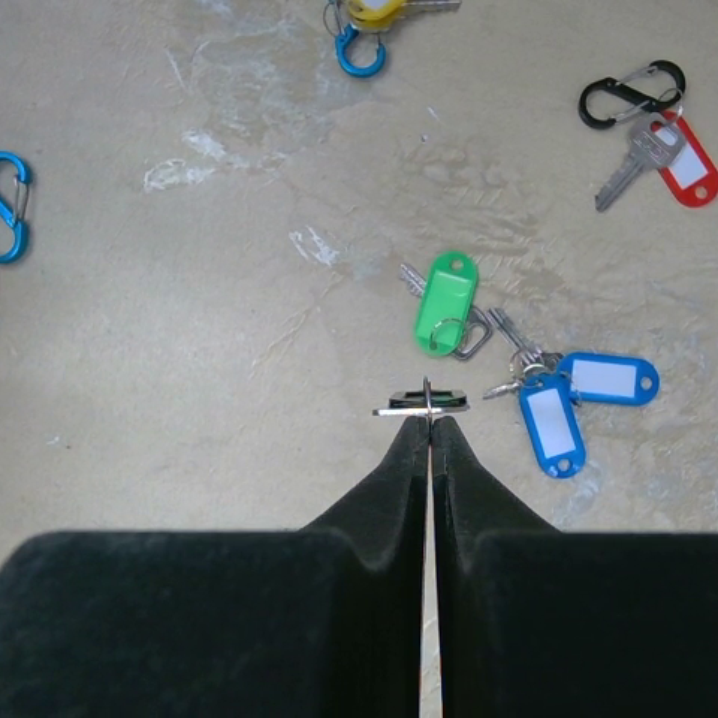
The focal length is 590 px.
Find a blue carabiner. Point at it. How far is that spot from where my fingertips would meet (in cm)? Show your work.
Where the fingertips would meet: pixel (430, 429), depth ≈ 15.0 cm
Blue carabiner: pixel (11, 216), depth ≈ 26.7 cm
Ahead = object depth − fingertip depth = 26.7 − 15.0 = 11.7 cm
Right of the fingertips ≈ -19.4 cm
Down from the fingertips ≈ -8.5 cm
Total distance = √(ahead² + right² + down²) = √(11.7² + (-19.4)² + (-8.5)²) = 24.2 cm
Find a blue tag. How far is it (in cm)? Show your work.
Pixel: (542, 397)
Edges: (538, 374), (566, 478)
Apparent size = √((566 − 538)² + (478 − 374)²) = 108 px
Actual size ≈ 5.0 cm
Distance from the camera = focal length × actual size / apparent size = 590 × 5.0 / 108 = 27.3 cm
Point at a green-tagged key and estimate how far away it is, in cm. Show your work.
Pixel: (452, 277)
Edges: (432, 353), (460, 253)
Apparent size = √((460 − 432)² + (353 − 253)²) = 104 px
Actual size ≈ 4.8 cm
Distance from the camera = focal length × actual size / apparent size = 590 × 4.8 / 104 = 27.2 cm
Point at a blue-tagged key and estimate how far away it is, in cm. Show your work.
Pixel: (602, 377)
Edges: (565, 375), (659, 382)
Apparent size = √((659 − 565)² + (382 − 375)²) = 94 px
Actual size ≈ 4.4 cm
Distance from the camera = focal length × actual size / apparent size = 590 × 4.4 / 94 = 27.6 cm
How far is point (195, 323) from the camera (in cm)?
27.2
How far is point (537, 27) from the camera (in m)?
0.277
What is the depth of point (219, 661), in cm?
3.0
